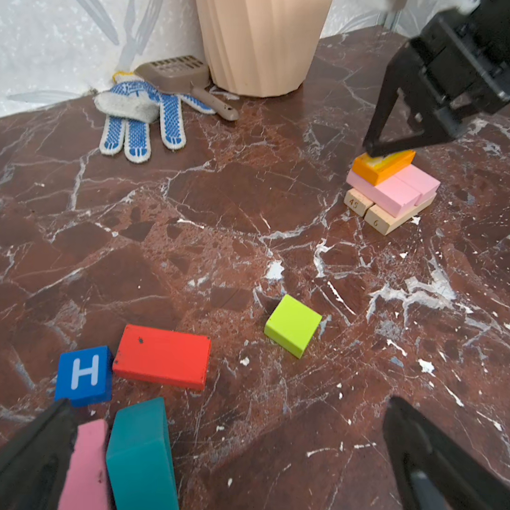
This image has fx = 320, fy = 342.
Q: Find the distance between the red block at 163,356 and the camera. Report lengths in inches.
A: Approximately 8 inches
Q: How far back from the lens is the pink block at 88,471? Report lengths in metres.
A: Approximately 0.17 metres
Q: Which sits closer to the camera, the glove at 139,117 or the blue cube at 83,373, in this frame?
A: The blue cube
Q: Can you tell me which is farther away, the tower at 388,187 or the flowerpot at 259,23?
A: The flowerpot
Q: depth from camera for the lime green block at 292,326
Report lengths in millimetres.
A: Approximately 224 millimetres
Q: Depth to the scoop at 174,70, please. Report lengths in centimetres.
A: Approximately 45 centimetres
